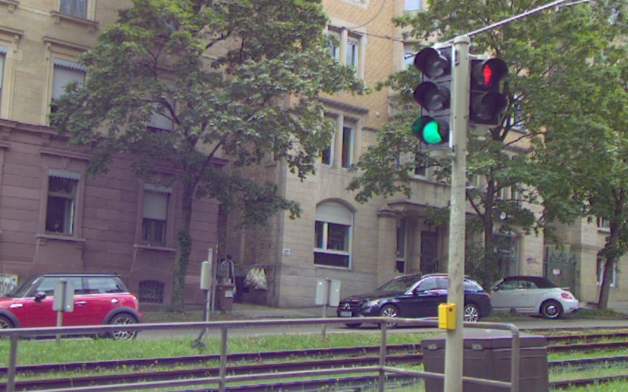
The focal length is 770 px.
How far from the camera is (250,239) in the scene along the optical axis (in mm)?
30282

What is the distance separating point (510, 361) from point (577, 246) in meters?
36.2

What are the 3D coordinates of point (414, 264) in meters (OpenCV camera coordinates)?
(4.04, 2.73, 32.87)

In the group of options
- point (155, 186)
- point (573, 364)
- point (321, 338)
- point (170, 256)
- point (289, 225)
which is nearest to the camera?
point (573, 364)

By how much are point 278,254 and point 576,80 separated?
36.6ft

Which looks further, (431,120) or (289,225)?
(289,225)

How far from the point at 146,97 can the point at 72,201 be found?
454 centimetres

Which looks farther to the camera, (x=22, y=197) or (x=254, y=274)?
(x=254, y=274)

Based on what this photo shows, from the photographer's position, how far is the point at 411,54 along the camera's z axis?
6560mm

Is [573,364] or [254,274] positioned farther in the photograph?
[254,274]

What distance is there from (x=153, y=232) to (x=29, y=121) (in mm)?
5685

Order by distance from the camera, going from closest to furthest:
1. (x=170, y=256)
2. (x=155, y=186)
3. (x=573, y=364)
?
1. (x=573, y=364)
2. (x=170, y=256)
3. (x=155, y=186)

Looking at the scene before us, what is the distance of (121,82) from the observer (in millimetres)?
18249

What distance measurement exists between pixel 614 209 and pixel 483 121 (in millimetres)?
26979

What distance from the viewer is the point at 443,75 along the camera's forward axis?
21.4 feet

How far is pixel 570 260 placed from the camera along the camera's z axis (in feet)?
133

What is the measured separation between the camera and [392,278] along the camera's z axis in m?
31.8

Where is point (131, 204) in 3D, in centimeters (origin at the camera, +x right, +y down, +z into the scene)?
(-602, 25, 2467)

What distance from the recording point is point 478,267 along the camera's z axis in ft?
88.3

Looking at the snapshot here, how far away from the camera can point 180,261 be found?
2192cm

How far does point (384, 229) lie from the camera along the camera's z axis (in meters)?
31.7

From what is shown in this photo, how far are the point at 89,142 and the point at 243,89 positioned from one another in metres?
5.38

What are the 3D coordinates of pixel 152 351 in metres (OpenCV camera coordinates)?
(-2.69, 2.49, 12.40)
